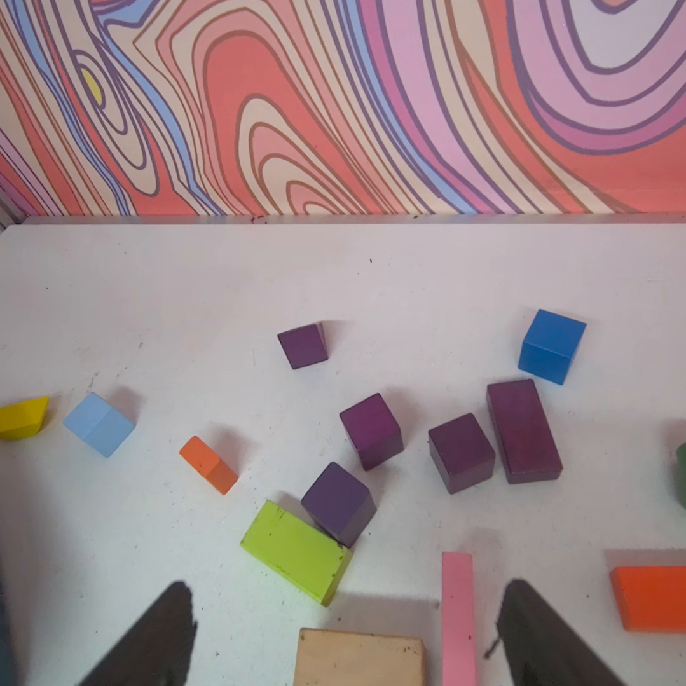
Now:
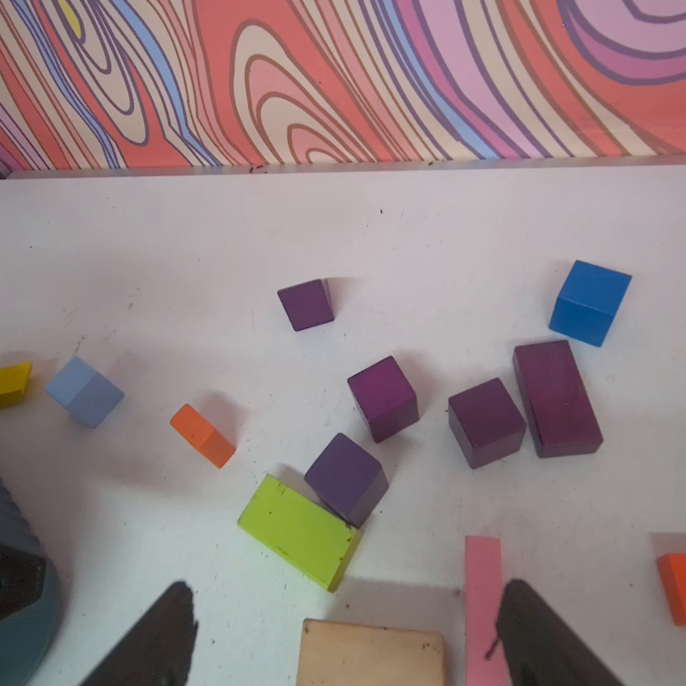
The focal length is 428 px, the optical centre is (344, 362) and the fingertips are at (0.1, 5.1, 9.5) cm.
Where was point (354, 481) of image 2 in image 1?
[345, 505]
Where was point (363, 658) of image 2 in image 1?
[352, 661]
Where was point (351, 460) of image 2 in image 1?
[343, 486]
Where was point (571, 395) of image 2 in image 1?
[535, 427]
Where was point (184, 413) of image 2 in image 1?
[192, 444]
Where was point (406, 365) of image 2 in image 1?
[392, 401]
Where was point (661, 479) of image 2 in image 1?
[613, 502]
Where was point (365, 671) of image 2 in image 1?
[354, 673]
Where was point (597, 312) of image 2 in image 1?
[557, 355]
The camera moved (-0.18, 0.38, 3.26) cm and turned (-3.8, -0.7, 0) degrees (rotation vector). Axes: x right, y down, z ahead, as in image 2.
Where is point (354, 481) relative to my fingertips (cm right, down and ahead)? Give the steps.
Match in image 1: (345, 505)
Lens distortion: small
With the camera's turn undone = (345, 505) rotated by (3.8, 0.7, 0) degrees = (350, 474)
Parallax in y = 474 − 481 = -7 px, too small to triangulate
Estimated depth ≈ 21.6 cm
Right of the camera ≈ 0.5 cm
Down from the camera ≈ 5.6 cm
From the fingertips = (right, down, depth) − fingertips = (0.5, 5.6, 21.6) − (0.1, 5.1, 9.5) = (0.4, 0.5, 12.1) cm
Between the fingers? no
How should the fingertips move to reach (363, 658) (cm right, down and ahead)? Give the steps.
Match in image 1: (352, 661)
Lens distortion: small
With the camera's turn undone = (352, 661) rotated by (3.8, 0.7, 0) degrees = (357, 621)
Parallax in y = 621 − 658 = -37 px
Pixels from centre = 621 − 362 = 259 px
Depth = (focal length × move down − pixels from centre × move ahead) / parallax = (428 × 0.38 − 259 × 3.26) / (-37) = (162.64 − 844.34) / (-37) = -681.7 / (-37) = 18.4 cm
Right of the camera ≈ 0.8 cm
Down from the camera ≈ 11.9 cm
From the fingertips = (right, down, depth) − fingertips = (0.8, 11.9, 18.4) − (0.1, 5.1, 9.5) = (0.7, 6.8, 8.9) cm
Between the fingers? no
